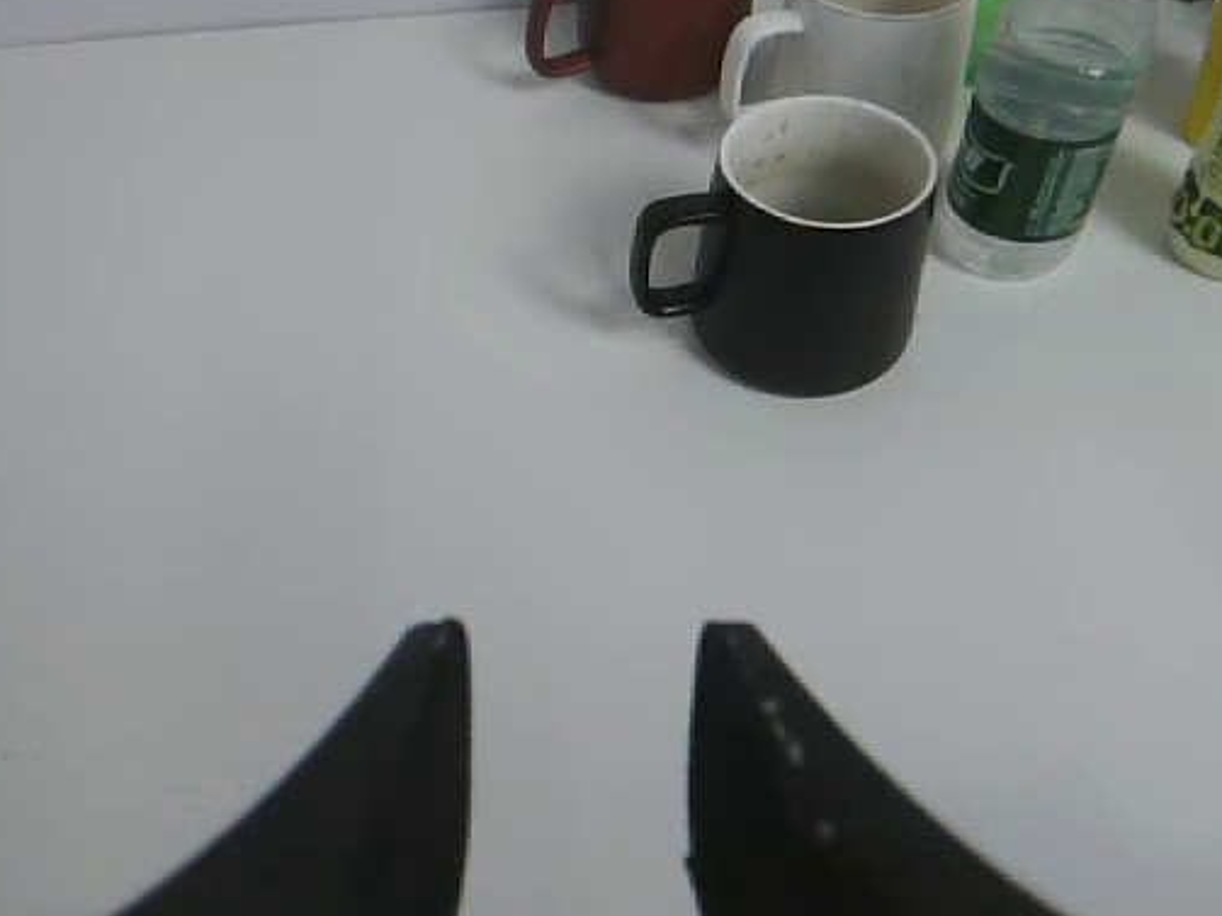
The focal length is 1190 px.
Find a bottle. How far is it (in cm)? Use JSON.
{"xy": [1062, 71], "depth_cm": 45.3}
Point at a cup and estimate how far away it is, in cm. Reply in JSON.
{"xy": [798, 297], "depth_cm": 44.5}
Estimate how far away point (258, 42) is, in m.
0.669
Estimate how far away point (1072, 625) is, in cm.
40.5
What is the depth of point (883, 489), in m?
0.446
